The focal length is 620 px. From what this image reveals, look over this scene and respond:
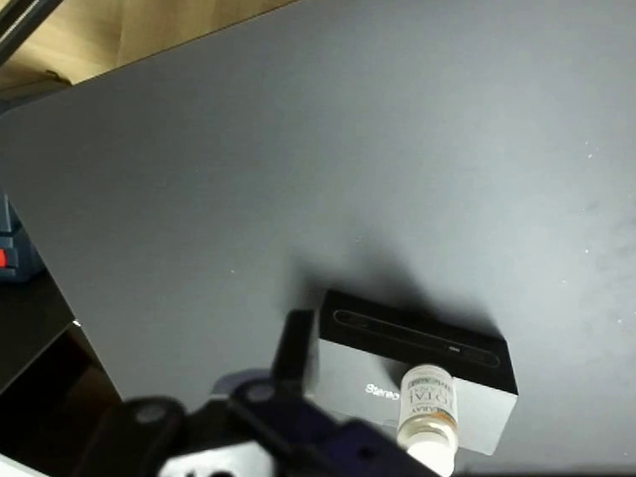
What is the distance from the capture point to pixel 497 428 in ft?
1.86

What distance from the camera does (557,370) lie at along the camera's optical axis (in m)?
0.65

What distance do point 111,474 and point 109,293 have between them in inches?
25.47

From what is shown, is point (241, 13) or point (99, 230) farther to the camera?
point (241, 13)

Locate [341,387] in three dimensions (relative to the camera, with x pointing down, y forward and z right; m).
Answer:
(0.141, 0.580, 0.023)

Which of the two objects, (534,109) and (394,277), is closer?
(534,109)

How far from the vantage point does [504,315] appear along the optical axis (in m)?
0.64

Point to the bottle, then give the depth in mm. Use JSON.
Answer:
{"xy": [428, 404], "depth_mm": 494}

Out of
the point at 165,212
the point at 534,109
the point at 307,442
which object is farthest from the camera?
the point at 165,212

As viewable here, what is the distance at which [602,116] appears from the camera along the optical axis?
553 millimetres

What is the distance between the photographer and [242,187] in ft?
2.09

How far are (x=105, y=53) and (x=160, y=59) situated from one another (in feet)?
3.00

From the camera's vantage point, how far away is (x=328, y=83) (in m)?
0.58

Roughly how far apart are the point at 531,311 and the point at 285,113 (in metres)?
0.32

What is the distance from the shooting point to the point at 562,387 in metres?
0.66

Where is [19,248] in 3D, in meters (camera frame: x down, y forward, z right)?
(0.022, 1.286, -0.586)

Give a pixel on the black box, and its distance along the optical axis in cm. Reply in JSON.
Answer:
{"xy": [415, 337], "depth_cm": 60.6}

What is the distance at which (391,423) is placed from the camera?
58.5 centimetres

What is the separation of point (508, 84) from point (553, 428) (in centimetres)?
38.8
